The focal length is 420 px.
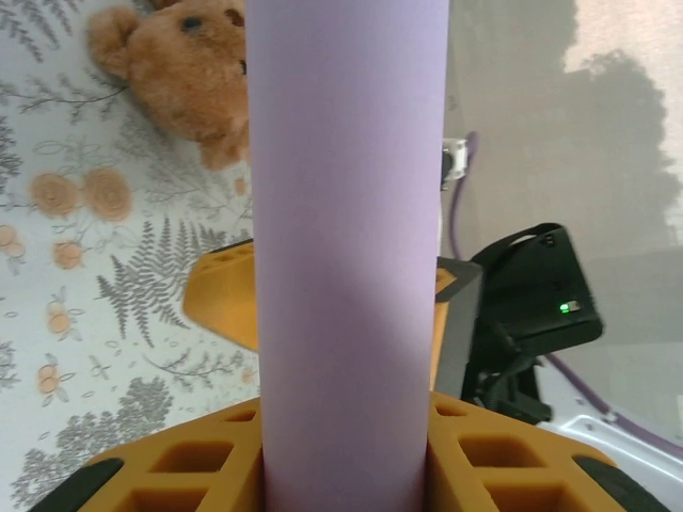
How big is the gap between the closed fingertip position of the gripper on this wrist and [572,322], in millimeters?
184

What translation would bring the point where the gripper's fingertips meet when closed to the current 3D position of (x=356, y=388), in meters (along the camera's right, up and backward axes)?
(0.001, 0.017, 0.036)

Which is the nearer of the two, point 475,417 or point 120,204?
point 475,417

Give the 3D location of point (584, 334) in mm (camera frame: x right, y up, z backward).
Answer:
(138, -44, -232)

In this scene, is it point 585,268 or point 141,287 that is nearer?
point 141,287

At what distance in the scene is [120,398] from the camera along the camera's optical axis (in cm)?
29.3

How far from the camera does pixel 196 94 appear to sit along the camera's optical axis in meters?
0.31

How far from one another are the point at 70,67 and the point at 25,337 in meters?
0.18

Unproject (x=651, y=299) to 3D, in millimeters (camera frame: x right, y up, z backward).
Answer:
(513, -70, -678)

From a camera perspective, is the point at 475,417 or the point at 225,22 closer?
the point at 475,417

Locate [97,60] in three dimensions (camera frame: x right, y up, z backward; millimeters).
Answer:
(-176, 145, -307)

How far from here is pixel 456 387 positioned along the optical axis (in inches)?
5.80

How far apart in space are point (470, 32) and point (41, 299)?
751 mm

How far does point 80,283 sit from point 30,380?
65mm

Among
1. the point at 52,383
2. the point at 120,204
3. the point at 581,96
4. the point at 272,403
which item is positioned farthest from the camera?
the point at 581,96

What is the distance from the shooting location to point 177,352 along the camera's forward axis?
1.144 feet

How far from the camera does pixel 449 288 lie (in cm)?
14.5

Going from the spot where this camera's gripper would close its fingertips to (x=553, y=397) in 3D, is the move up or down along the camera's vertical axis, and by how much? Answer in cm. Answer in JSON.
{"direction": "down", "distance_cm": 6.7}

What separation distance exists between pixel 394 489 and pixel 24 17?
342mm

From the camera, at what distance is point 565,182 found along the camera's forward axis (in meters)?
0.70

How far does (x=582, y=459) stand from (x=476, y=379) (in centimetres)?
21.7

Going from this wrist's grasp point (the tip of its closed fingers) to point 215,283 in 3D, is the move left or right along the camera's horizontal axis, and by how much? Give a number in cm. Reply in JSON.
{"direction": "left", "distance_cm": 5.3}

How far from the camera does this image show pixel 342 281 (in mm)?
55

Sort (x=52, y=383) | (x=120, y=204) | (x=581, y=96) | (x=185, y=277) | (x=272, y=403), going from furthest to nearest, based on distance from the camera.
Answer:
(x=581, y=96) > (x=185, y=277) > (x=120, y=204) > (x=52, y=383) > (x=272, y=403)

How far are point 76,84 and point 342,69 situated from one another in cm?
31.9

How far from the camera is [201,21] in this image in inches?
12.35

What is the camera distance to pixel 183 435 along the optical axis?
0.07m
